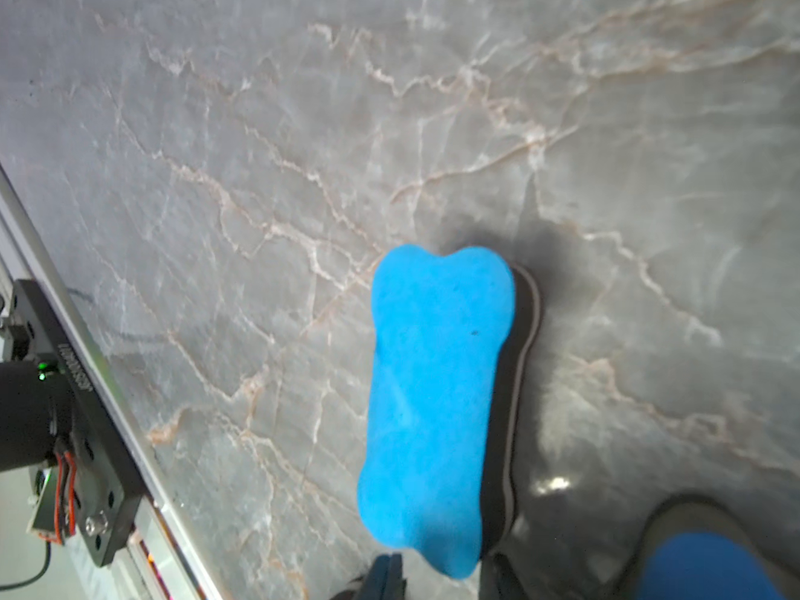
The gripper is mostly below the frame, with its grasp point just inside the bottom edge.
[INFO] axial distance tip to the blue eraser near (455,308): 0.02 m
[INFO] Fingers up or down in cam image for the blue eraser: up
